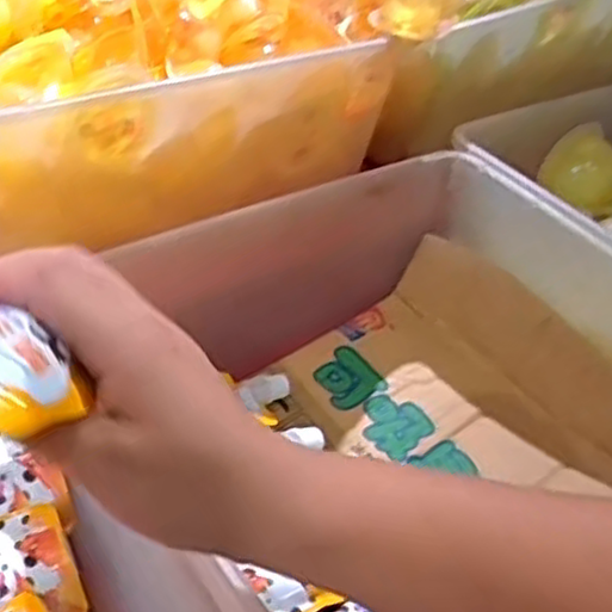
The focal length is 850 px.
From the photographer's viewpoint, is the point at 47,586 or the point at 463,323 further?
the point at 463,323

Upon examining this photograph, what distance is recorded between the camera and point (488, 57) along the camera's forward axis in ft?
1.954

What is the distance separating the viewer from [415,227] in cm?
57.6

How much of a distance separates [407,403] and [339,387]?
4.3 centimetres

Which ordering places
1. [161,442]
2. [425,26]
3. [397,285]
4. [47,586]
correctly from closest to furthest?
[161,442] < [47,586] < [425,26] < [397,285]

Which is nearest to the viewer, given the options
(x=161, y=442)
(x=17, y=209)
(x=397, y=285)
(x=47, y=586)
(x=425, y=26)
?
(x=161, y=442)

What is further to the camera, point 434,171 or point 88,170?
point 434,171

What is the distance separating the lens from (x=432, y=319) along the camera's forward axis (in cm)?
57.5

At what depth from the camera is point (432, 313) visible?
22.65 inches

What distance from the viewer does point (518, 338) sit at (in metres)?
0.542

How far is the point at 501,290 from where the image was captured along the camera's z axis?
0.555 m

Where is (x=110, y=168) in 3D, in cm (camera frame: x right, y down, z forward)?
(-10.4, -7.2, 44.3)

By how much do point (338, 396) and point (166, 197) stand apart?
0.543ft

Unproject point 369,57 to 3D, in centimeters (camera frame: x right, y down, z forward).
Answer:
(3.5, -14.5, 51.8)

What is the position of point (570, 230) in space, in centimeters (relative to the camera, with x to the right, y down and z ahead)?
(15.0, -4.2, 51.5)

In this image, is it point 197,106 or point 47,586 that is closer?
point 47,586

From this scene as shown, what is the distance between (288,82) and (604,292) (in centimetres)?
21.6

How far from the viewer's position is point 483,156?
55.5 cm

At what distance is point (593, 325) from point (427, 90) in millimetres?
191

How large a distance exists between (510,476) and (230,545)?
0.283 meters

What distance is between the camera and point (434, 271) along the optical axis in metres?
0.576

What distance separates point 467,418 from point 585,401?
0.066 meters

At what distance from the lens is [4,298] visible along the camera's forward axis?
24.0 centimetres
